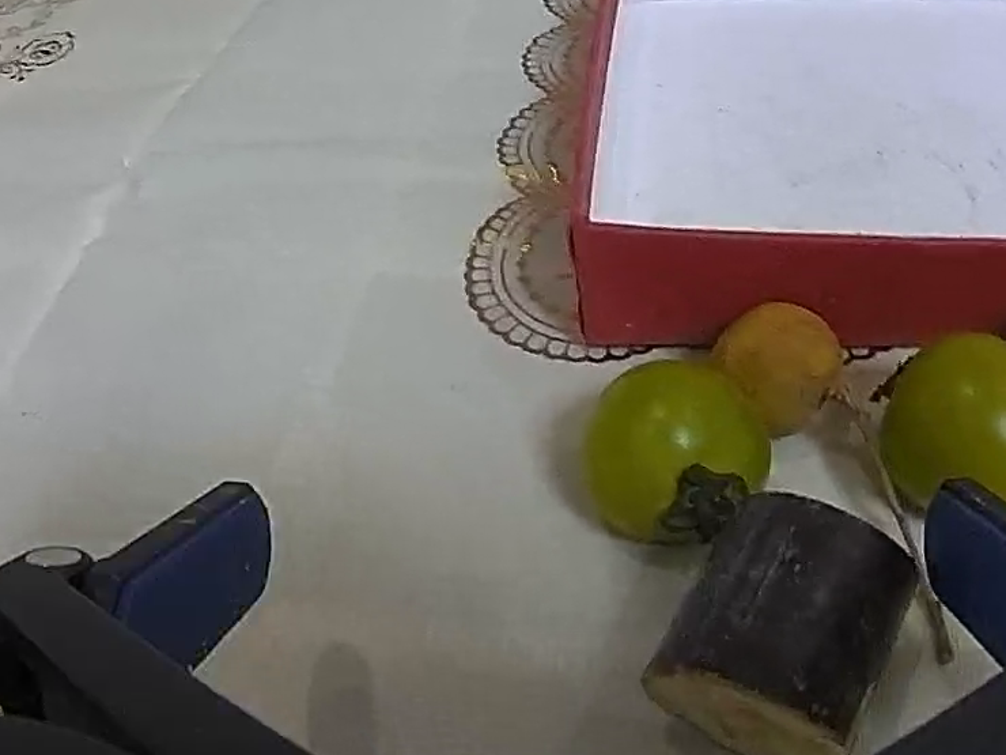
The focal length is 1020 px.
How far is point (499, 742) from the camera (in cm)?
15.3
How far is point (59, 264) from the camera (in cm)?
26.2
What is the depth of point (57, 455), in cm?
20.6
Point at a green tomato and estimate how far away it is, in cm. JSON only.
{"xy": [665, 421], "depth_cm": 17.4}
